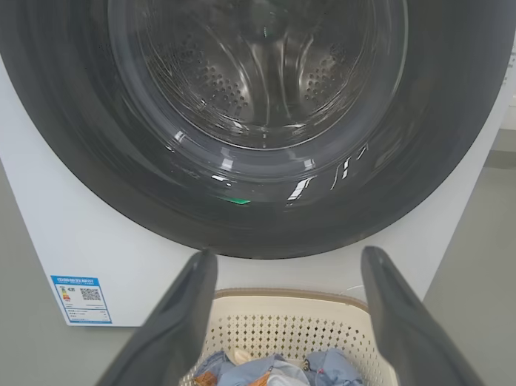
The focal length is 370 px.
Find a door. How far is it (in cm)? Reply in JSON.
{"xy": [441, 159], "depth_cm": 40.1}
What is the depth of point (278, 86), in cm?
44.0
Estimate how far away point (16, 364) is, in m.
0.528
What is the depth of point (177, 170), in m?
0.426
